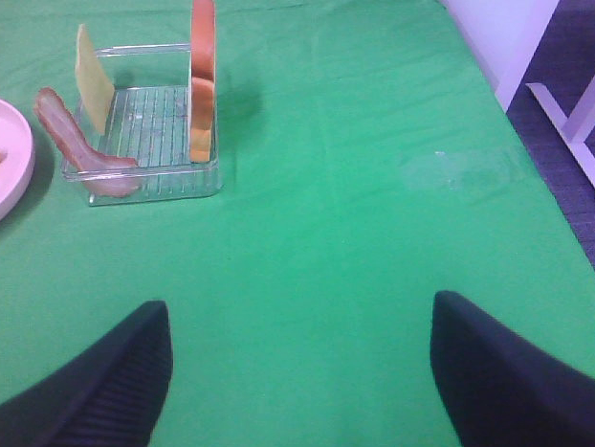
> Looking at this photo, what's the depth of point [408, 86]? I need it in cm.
That's 55.1 centimeters.
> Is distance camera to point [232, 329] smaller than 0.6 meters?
yes
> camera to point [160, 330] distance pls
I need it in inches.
Looks like 4.3 inches.
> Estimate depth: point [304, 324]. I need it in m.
Point [304, 324] sits about 0.372 meters away.
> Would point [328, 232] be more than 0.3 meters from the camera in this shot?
yes
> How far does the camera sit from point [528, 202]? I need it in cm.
Approximately 44.9 centimeters.
